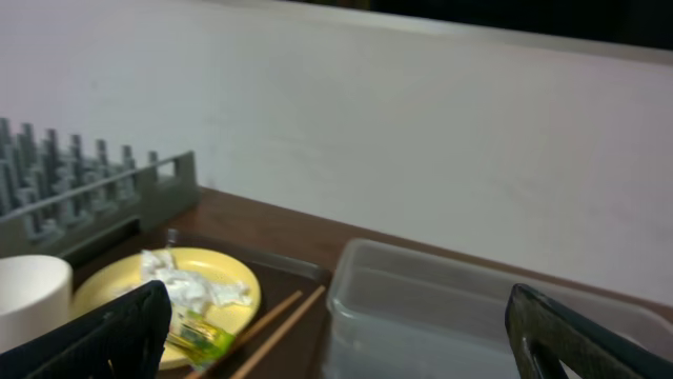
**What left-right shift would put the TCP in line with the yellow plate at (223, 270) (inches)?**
Something like 5.6 inches left.

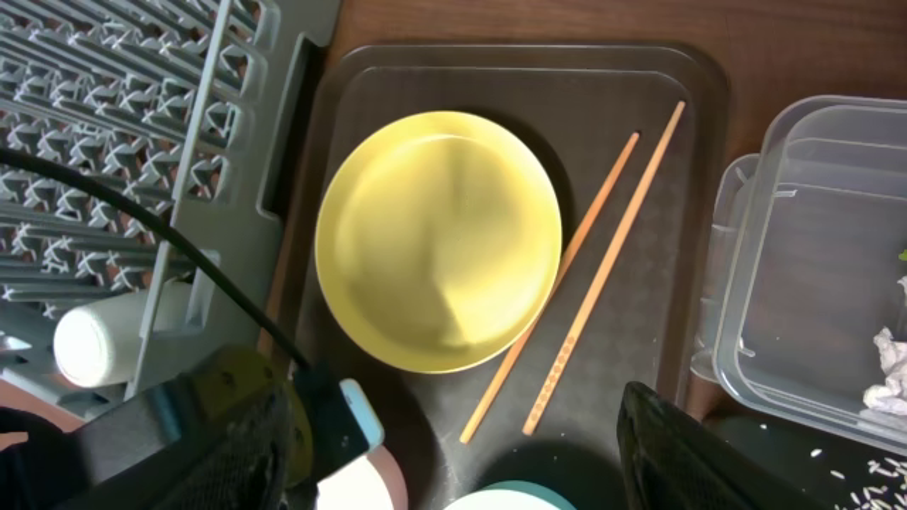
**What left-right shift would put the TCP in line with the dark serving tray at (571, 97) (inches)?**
Something like 3.3 inches right.

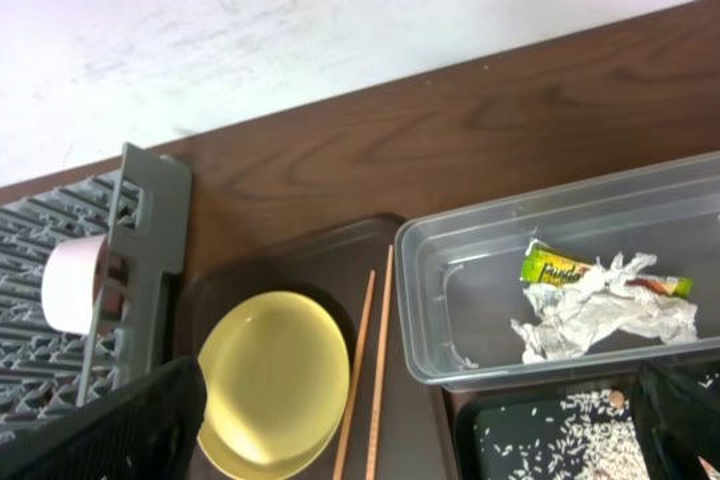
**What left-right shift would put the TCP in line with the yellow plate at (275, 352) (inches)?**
Something like 5.9 inches left.

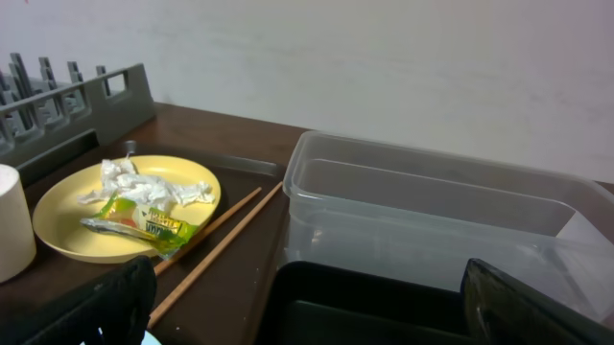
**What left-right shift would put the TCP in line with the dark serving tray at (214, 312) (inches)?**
Something like 2.9 inches left.

